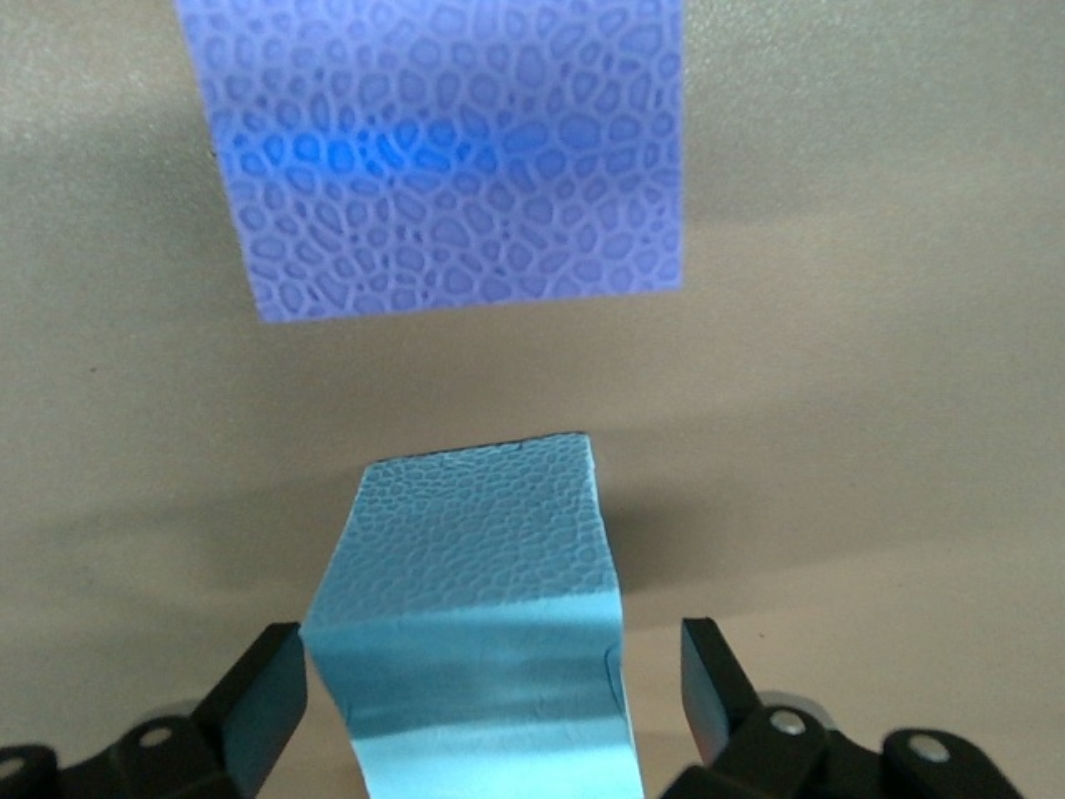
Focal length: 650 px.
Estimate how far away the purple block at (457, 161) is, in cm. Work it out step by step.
True span ≈ 5.8 cm
Opposite edges: (218, 161), (681, 161)
Span in pixels = 681 - 218 = 463 px
Distance from the camera = focal length * true span / span in pixels = 650 * 5.8 / 463 = 8.1 cm
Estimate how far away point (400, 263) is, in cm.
8.7
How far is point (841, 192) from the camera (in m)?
0.143
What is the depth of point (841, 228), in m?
0.146
